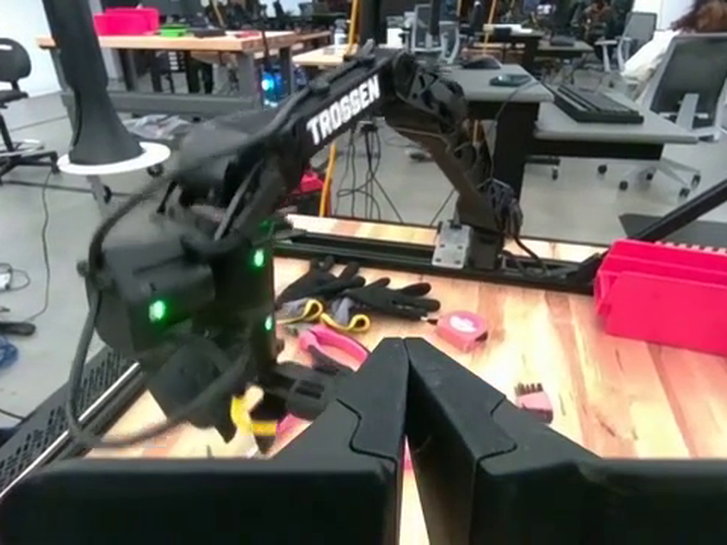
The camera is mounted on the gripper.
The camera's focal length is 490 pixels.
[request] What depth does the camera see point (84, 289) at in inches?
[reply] 90.1 inches
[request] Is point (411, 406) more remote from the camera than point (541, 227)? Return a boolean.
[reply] false
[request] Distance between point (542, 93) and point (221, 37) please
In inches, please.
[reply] 82.0 inches
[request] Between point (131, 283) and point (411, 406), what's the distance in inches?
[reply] 10.0 inches
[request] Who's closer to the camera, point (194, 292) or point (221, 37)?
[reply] point (194, 292)
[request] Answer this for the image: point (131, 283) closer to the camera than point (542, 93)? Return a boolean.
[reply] true
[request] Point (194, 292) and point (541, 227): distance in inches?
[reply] 106.4 inches
